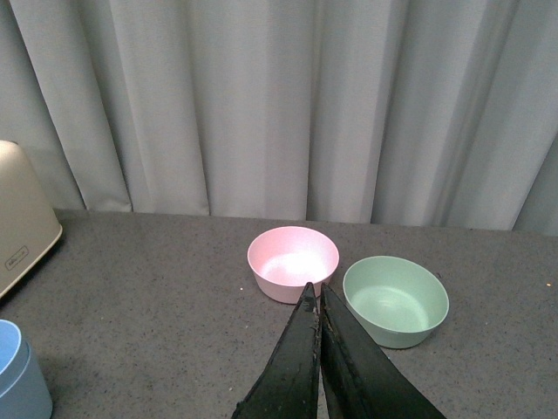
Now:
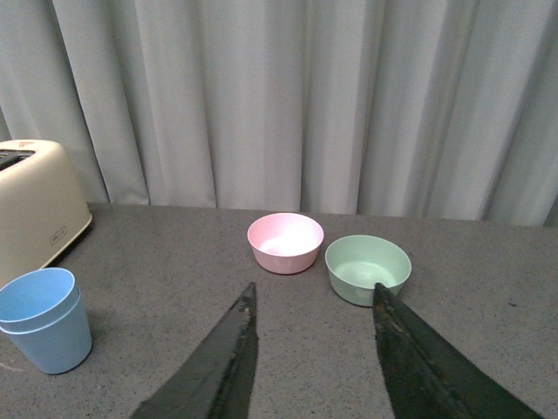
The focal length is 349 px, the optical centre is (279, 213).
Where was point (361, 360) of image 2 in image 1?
out of view
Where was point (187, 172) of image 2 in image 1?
[175, 175]
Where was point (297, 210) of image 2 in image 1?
[303, 219]
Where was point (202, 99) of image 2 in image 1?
[191, 89]
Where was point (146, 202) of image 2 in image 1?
[127, 209]
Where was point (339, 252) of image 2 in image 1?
[359, 277]
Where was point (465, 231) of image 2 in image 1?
[496, 244]
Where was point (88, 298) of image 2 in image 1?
[53, 340]
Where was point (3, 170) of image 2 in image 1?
out of view
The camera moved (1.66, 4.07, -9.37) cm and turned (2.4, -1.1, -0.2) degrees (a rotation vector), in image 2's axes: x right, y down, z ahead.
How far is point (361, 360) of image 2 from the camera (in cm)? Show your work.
Same point in image 1: out of view, so can't triangulate
Estimated depth: about 39.9 cm
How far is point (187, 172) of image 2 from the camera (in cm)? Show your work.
Same point in image 1: (175, 175)
Lens distortion: small
Without the rotation = (175, 175) rotated by (-2.4, 1.1, 0.2) degrees = (183, 190)
Parallax in y = 190 - 172 = 18 px
Pixels from centre = 190 - 213 = -23 px
Depth = (focal length * move down - pixels from centre * move ahead) / parallax = (349 * 4.07 - (-23) * (-9.37)) / 18 = (1420.43 - 215.51) / 18 = 1204.92 / 18 = 66.9 cm
